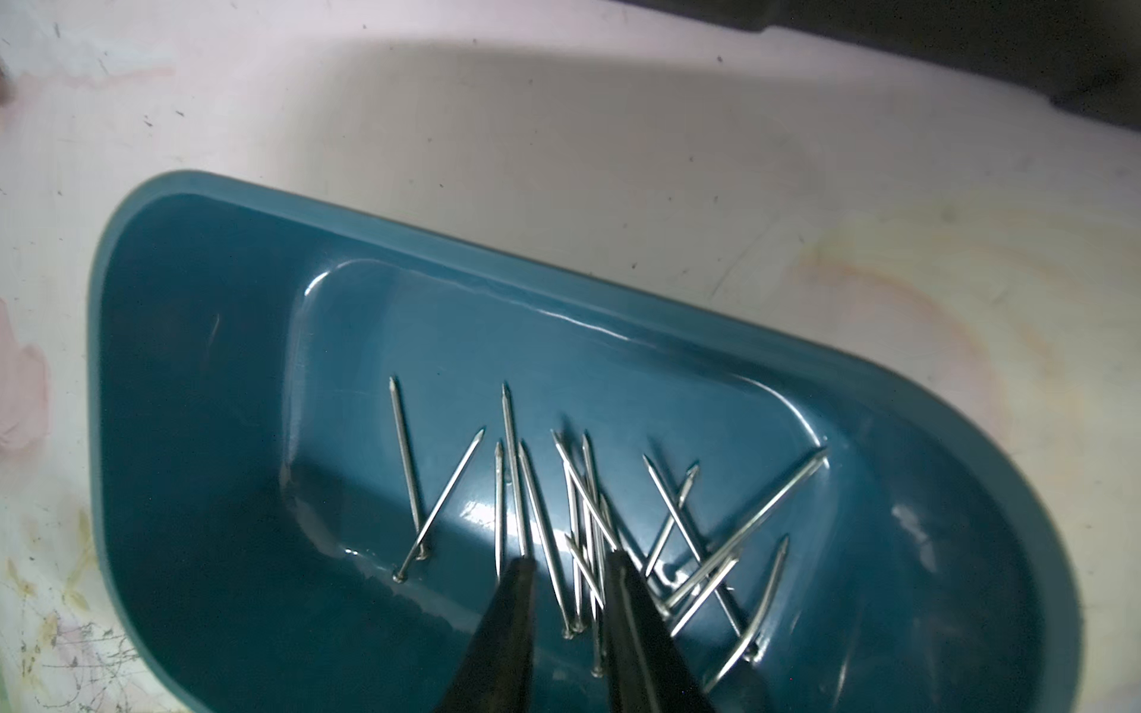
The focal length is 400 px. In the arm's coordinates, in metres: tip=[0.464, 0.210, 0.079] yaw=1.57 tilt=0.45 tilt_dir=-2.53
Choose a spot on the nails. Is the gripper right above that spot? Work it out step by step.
Nails: pixel (587, 513)
Going straight down, the gripper lands at: (607, 481)
Offset right in the picture ~ -0.007 m
Offset up in the picture ~ -0.012 m
Picture right, in the arm's axes = (cos(yaw), sin(yaw)) = (cos(1.57), sin(1.57)) = (0.001, 1.000)
Picture up, in the arm's axes = (-sin(yaw), cos(yaw)) = (-1.000, 0.001)
Move = offset right * picture right + offset up * picture up = -0.007 * (0.001, 1.000) + (-0.012) * (-1.000, 0.001) = (0.012, -0.007) m
Target = tip + move = (0.464, 0.210) + (0.012, -0.007) = (0.476, 0.203) m
Length of the move = sqrt(0.012**2 + (-0.007)**2) = 0.014 m
Lined up (within 0.02 m)? 0.014 < 0.02, so yes
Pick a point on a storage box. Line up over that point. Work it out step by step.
Storage box: pixel (185, 370)
Going straight down, the gripper lands at: (607, 481)
Offset right in the picture ~ -0.148 m
Offset up in the picture ~ 0.037 m
Picture right, in the arm's axes = (cos(yaw), sin(yaw)) = (cos(1.57), sin(1.57)) = (0.001, 1.000)
Picture up, in the arm's axes = (-sin(yaw), cos(yaw)) = (-1.000, 0.001)
Move = offset right * picture right + offset up * picture up = -0.148 * (0.001, 1.000) + 0.037 * (-1.000, 0.001) = (-0.037, -0.148) m
Target = tip + move = (0.464, 0.210) + (-0.037, -0.148) = (0.427, 0.062) m
Length of the move = sqrt((-0.037)**2 + (-0.148)**2) = 0.153 m
Lined up before moving (within 0.02 m)? 0.153 >= 0.02, so no
